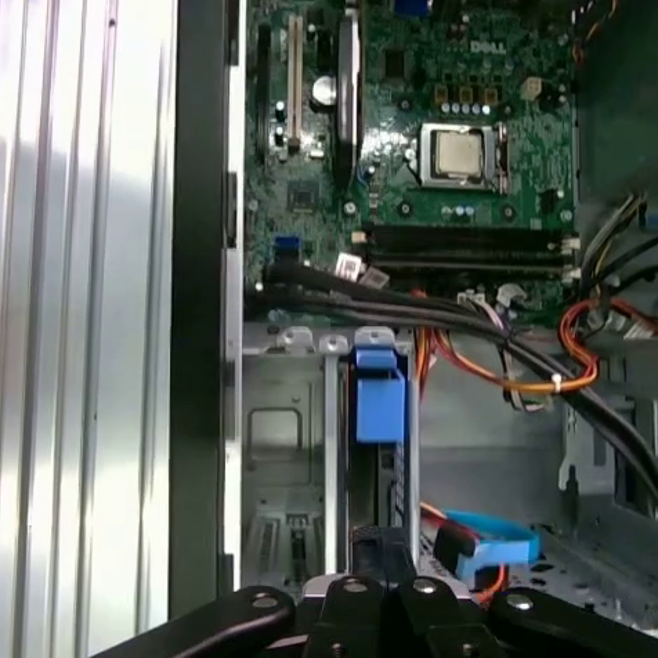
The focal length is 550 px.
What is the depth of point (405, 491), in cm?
24.2
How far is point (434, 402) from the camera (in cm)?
39.4
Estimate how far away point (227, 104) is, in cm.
21.8
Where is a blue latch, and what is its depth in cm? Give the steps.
Pixel: (382, 396)
Edge pixels: (380, 347), (380, 443)
Apparent size = 443 - 347 = 96 px
Actual size ≈ 4.0 cm
Depth = focal length × actual size / apparent size = 550 × 4.0 / 96 = 22.9 cm
